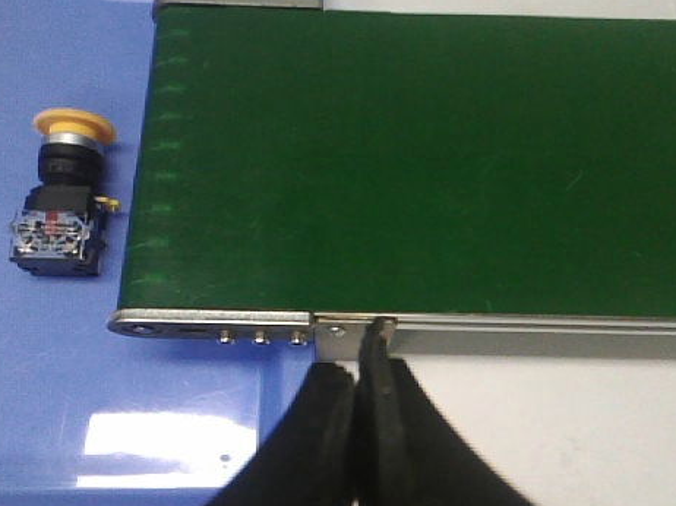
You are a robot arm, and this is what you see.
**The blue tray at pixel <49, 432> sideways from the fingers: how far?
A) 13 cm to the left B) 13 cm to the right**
A) 13 cm to the left

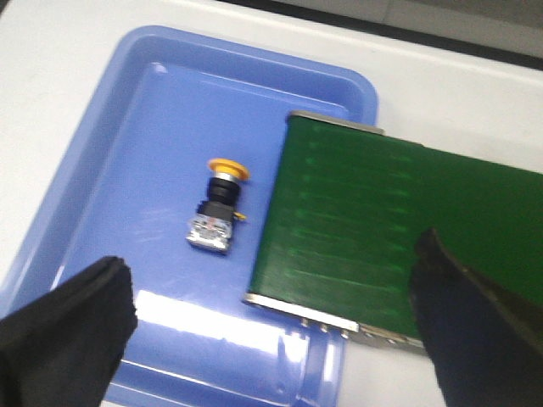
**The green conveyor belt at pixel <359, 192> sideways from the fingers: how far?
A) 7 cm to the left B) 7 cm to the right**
B) 7 cm to the right

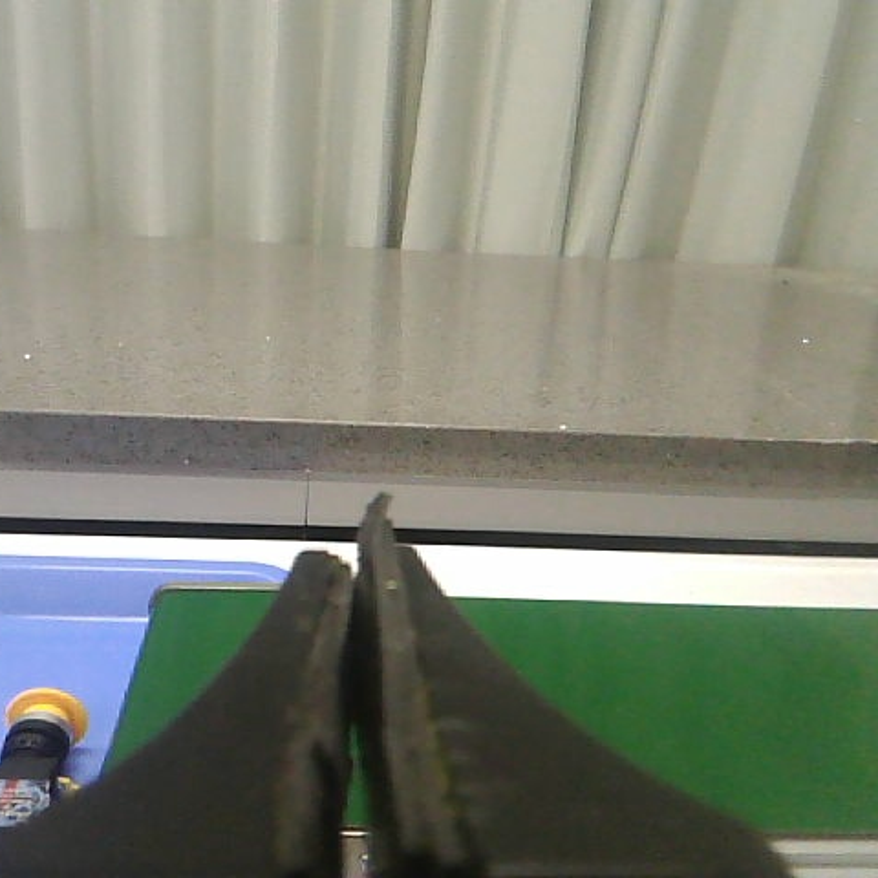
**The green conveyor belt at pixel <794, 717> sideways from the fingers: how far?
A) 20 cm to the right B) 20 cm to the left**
A) 20 cm to the right

